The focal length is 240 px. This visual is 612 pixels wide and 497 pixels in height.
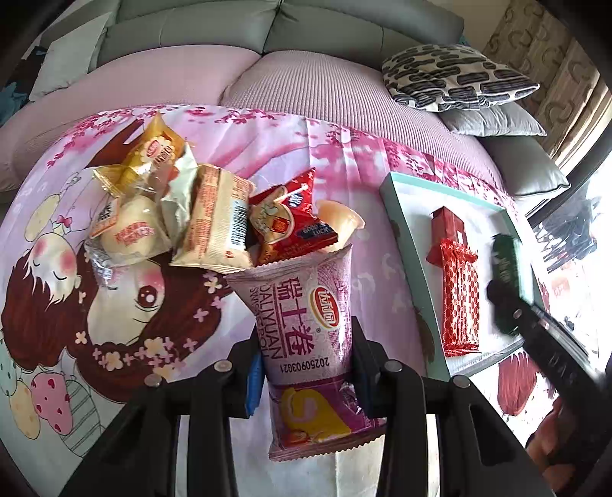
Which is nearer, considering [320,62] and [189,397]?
[189,397]

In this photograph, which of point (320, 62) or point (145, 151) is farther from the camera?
point (320, 62)

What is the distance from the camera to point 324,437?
0.251 feet

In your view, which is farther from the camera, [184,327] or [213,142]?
[213,142]

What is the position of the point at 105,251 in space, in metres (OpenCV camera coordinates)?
(-0.147, -0.009, 0.127)

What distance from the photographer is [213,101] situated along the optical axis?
0.35 m

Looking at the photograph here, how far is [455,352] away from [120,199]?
31.5 cm

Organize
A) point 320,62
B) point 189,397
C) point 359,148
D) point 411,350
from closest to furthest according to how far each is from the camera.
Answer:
point 189,397, point 411,350, point 359,148, point 320,62

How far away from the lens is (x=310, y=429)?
7.9cm

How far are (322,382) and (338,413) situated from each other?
16 mm

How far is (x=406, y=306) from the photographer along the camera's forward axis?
0.20 meters

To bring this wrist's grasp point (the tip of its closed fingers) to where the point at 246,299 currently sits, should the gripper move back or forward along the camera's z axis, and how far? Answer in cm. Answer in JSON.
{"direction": "back", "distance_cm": 3.1}

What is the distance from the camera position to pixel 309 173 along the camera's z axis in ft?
0.59

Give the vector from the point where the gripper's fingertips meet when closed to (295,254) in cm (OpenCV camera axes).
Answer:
(-0.7, -4.1, 4.4)

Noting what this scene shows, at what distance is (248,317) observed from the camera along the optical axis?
171mm

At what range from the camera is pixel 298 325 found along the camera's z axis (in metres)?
0.09

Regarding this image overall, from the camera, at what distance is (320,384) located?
85 millimetres

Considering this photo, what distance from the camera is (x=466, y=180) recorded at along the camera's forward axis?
361 millimetres

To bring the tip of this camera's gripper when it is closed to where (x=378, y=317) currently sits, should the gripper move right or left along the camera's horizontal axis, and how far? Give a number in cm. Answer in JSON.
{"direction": "right", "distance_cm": 6.4}

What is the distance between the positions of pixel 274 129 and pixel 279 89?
6.58 inches

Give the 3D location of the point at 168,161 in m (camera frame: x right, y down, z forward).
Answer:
(-0.128, -0.096, 0.180)

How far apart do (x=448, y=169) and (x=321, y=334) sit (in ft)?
1.40

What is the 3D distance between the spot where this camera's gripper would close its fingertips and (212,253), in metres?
0.08

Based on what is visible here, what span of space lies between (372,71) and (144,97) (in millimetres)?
670

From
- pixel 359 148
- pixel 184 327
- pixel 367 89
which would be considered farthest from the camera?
pixel 367 89

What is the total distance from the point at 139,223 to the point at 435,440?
30.5 cm

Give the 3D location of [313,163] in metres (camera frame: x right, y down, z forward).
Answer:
(0.010, -0.119, 0.263)
